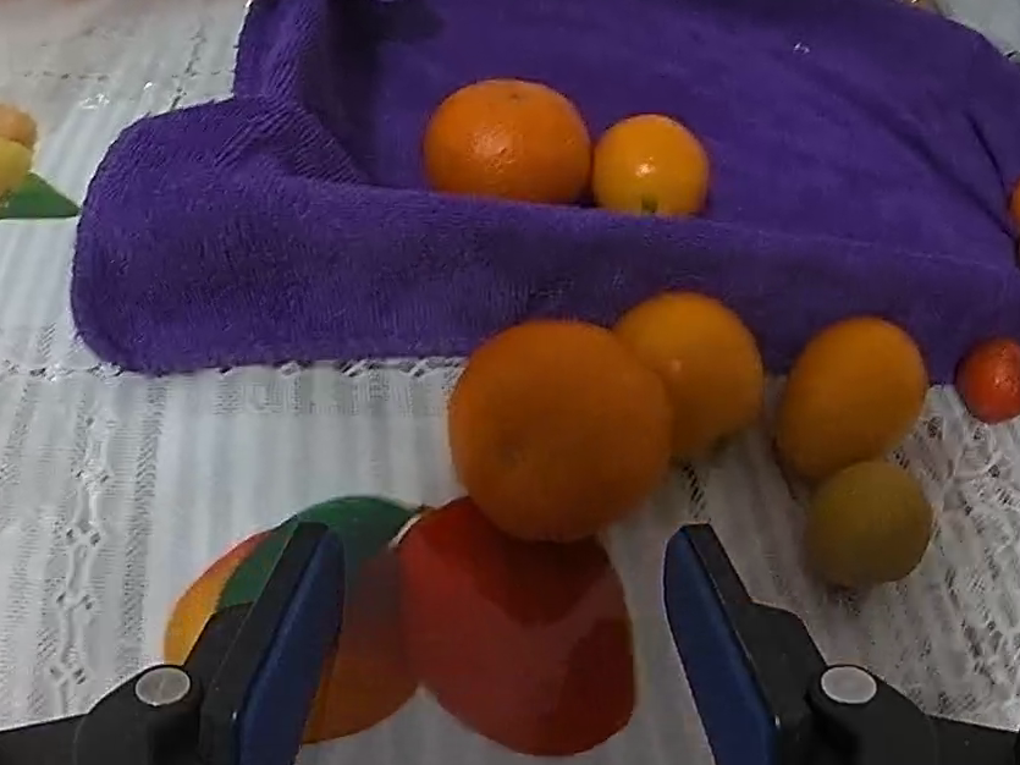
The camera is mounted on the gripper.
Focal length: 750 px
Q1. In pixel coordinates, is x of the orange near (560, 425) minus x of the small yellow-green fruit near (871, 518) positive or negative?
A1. negative

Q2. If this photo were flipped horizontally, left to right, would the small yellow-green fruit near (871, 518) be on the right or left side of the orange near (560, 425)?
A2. left

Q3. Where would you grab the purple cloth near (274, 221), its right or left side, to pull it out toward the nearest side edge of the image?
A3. left

